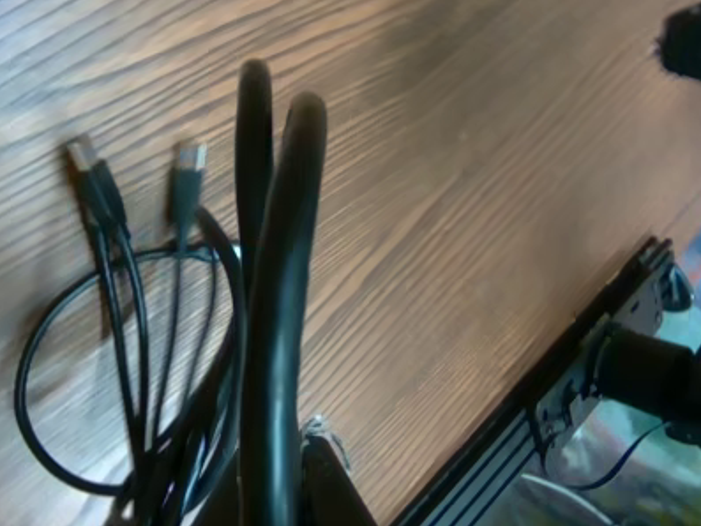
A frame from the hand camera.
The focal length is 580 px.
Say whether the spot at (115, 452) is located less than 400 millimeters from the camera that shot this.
Yes.

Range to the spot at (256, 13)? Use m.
Looks like 0.283 meters.

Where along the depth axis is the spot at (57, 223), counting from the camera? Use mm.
Depth: 241 millimeters.

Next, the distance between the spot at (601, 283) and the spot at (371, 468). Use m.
Close to 0.297 meters.

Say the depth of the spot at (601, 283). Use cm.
The spot at (601, 283) sits about 56.2 centimeters away.

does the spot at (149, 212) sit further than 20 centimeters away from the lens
Yes.

